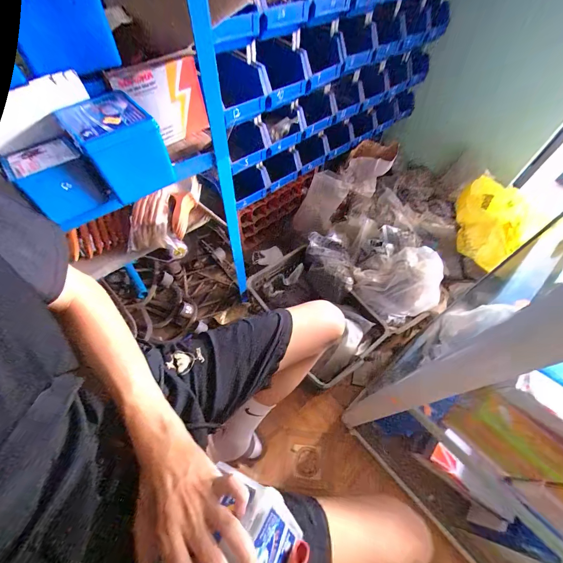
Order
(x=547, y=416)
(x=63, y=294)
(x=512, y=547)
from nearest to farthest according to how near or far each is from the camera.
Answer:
(x=63, y=294)
(x=547, y=416)
(x=512, y=547)

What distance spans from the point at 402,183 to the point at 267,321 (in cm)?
113.3

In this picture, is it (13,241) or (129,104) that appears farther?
(129,104)

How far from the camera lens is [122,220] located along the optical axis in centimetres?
69.4

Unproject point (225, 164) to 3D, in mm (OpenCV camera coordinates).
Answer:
(-103, -216, 504)

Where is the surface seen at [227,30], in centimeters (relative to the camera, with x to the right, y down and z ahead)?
(-12.9, -59.8, 65.3)

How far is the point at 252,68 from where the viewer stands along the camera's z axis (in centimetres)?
69.8

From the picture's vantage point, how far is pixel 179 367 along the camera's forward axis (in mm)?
458

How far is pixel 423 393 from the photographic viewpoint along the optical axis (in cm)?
42.1

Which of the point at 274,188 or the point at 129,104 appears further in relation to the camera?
the point at 274,188

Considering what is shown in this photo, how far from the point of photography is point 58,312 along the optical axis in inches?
12.68

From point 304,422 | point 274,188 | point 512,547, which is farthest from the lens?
point 274,188

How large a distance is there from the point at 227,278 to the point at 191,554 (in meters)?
0.801

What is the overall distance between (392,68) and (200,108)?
3.026 ft

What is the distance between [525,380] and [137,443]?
52.8cm

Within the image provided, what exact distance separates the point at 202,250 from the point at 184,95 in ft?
2.126

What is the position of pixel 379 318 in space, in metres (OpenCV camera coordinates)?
(0.316, 0.118, 0.880)

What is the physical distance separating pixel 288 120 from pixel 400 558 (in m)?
1.012

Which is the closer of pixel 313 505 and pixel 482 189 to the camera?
pixel 313 505

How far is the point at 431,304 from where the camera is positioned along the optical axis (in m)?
0.871

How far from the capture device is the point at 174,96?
17.25 inches

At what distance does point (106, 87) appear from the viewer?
387mm

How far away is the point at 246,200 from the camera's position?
96.2 centimetres
